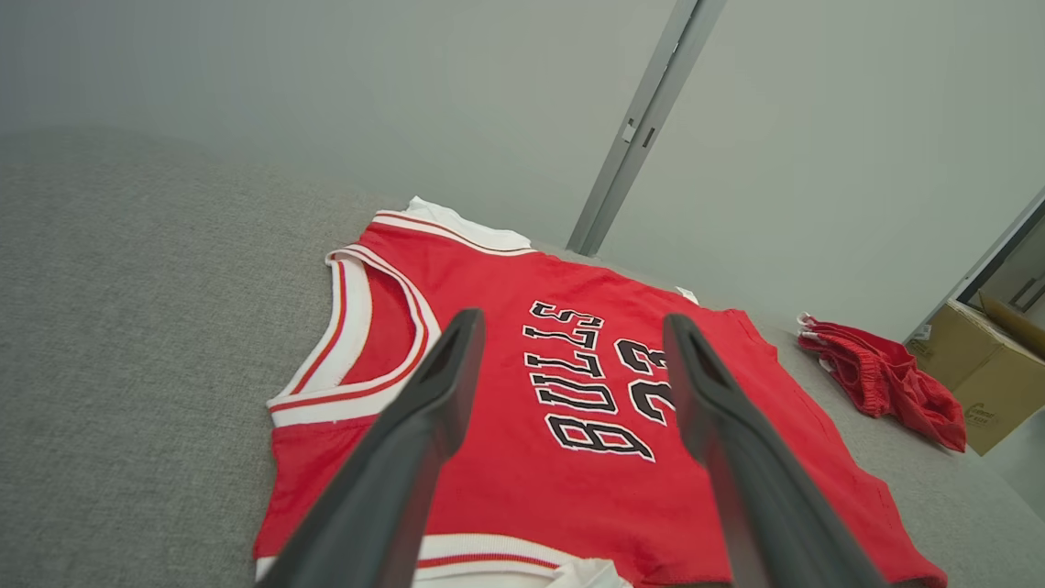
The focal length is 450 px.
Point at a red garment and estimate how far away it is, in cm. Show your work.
Pixel: (871, 361)
Edge pixels: (870, 414), (899, 344)
Size in the image = sqrt((899 - 870)^2 + (414 - 344)^2) = 76 px
True size: about 7.7 cm
Depth = focal length * true size / size in the image = 450 * 7.7 / 76 = 45.6 cm
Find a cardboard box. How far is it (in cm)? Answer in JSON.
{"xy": [996, 360], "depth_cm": 96.8}
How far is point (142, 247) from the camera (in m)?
0.248
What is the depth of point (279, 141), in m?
0.594
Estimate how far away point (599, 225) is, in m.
0.817
